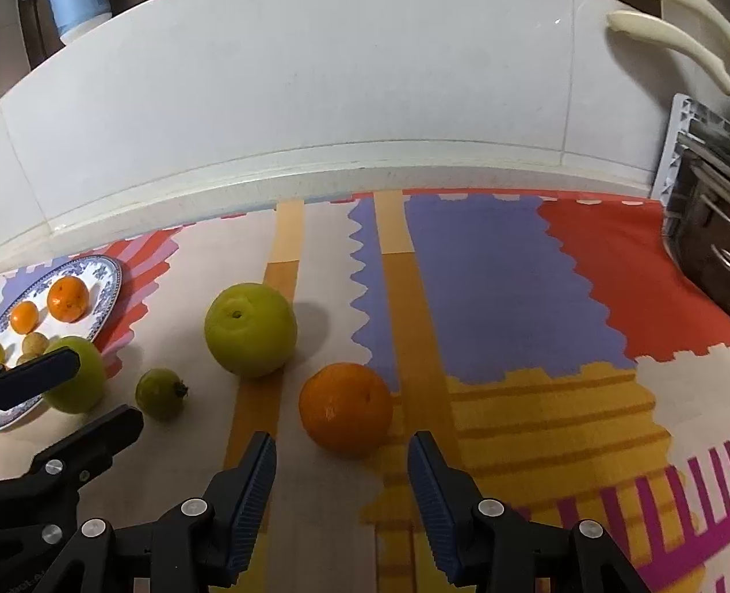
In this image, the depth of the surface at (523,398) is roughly 6.6 inches.
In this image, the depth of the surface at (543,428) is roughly 6.0 inches.
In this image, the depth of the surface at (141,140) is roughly 10.6 inches.
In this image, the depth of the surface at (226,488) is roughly 3.0 inches.
